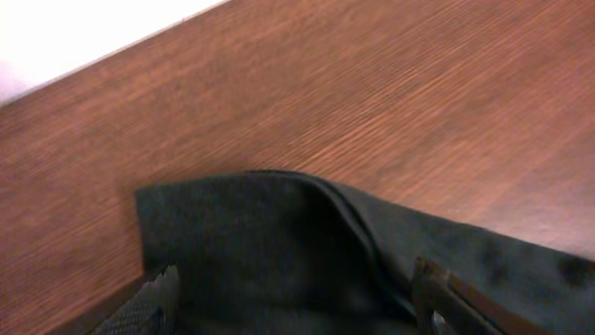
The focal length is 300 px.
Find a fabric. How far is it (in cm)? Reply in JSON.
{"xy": [294, 250], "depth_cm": 12.4}
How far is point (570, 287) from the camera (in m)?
0.131
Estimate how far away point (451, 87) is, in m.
0.152
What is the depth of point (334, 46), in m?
0.153
